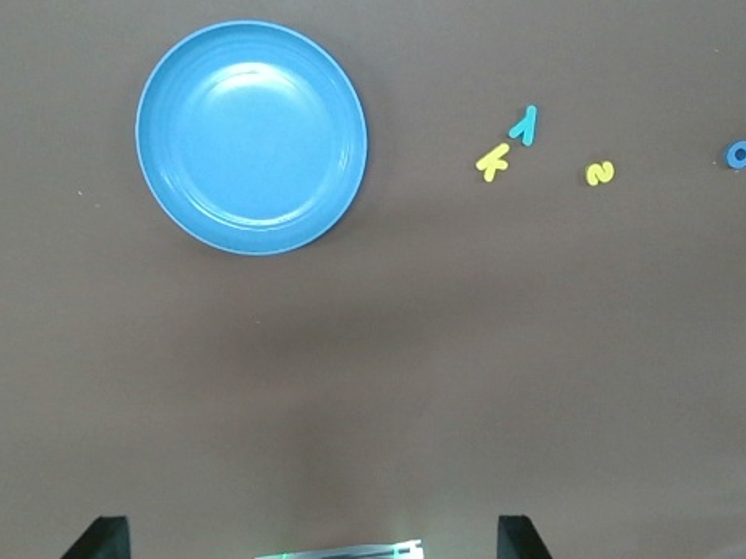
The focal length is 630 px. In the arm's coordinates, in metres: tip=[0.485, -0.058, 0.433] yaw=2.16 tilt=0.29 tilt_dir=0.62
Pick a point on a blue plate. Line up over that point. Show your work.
Blue plate: pixel (251, 138)
Going straight down, the gripper lands at: (336, 189)
Gap right in the picture ≈ -0.075 m
Gap up in the picture ≈ 0.045 m
Picture right, in the arm's axes = (cos(yaw), sin(yaw)) = (cos(2.16), sin(2.16)) = (-0.556, 0.831)
Picture up, in the arm's axes = (-sin(yaw), cos(yaw)) = (-0.831, -0.556)
Move = gap right × picture right + gap up × picture up = -0.075 × (-0.556, 0.831) + 0.045 × (-0.831, -0.556) = (0.004, -0.087) m
Goal = tip + move = (0.485, -0.058) + (0.004, -0.087) = (0.489, -0.145) m
Length of the move = √(0.004² + (-0.087)²) = 0.087 m
Lined up to begin with (within 0.02 m)? 0.087 ≥ 0.02, so no
